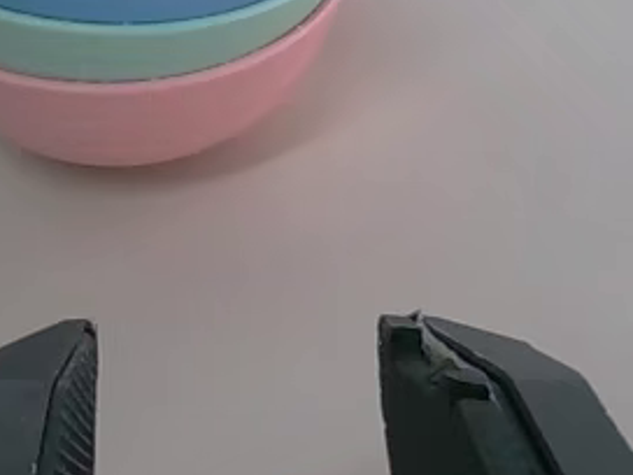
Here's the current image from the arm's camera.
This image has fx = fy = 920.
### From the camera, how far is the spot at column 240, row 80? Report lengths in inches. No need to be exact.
9in

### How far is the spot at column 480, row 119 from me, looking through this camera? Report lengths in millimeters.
303mm

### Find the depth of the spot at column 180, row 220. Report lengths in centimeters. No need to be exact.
26cm

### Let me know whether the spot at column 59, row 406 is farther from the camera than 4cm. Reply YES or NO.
YES

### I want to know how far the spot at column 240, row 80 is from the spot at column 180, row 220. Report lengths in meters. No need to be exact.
0.05m

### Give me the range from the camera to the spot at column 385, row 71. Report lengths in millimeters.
313mm

